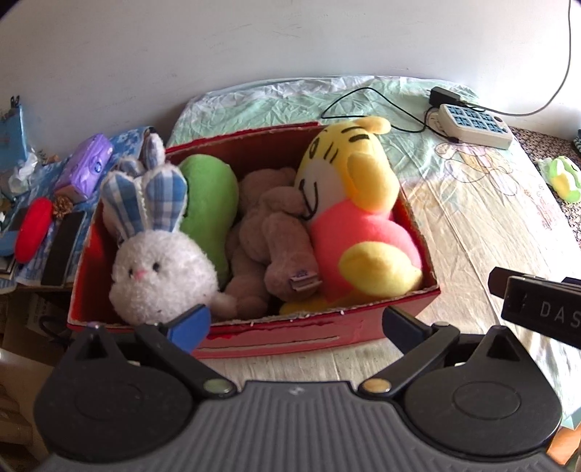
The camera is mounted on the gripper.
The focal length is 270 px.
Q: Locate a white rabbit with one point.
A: (159, 275)
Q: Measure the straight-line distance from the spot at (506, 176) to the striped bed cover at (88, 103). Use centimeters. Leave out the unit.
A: Not in frame
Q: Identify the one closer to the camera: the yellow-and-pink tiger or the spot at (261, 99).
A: yellow-and-pink tiger
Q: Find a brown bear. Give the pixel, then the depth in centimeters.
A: (272, 247), 22.1 cm
